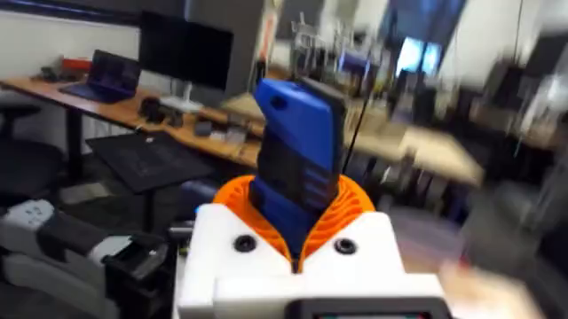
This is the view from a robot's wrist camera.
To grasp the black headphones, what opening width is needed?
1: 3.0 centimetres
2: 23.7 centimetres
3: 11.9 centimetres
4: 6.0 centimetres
3: 11.9 centimetres
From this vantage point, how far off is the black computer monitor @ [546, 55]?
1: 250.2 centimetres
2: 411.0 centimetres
2: 411.0 centimetres
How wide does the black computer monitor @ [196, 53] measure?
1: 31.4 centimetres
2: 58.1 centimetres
1: 31.4 centimetres
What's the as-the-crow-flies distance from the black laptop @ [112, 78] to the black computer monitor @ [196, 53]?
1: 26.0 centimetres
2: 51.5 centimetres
2: 51.5 centimetres
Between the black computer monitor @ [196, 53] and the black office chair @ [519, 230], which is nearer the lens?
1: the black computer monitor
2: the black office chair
1: the black computer monitor
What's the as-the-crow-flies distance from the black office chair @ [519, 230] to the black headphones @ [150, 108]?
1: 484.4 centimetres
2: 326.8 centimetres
2: 326.8 centimetres
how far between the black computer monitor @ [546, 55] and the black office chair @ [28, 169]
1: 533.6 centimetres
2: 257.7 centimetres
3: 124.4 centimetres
1: 533.6 centimetres
